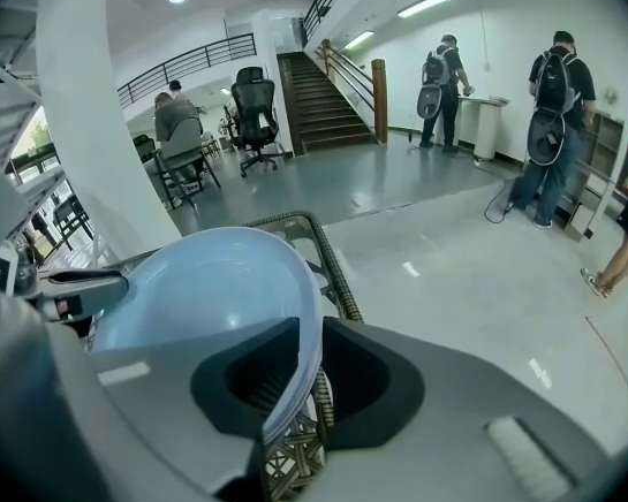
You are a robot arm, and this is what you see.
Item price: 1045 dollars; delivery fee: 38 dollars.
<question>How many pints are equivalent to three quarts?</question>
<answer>Six pints</answer>
<question>Is point column 416, row 170 less than 300 centimetres out from the lens? Write 1 for yes and 0 for no.</question>
<answer>1</answer>
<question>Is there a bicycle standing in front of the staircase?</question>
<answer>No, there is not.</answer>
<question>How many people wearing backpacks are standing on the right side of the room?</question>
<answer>Two people</answer>
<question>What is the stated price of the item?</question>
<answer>1045 dollars</answer>
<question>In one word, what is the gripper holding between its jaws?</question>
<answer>Plate</answer>
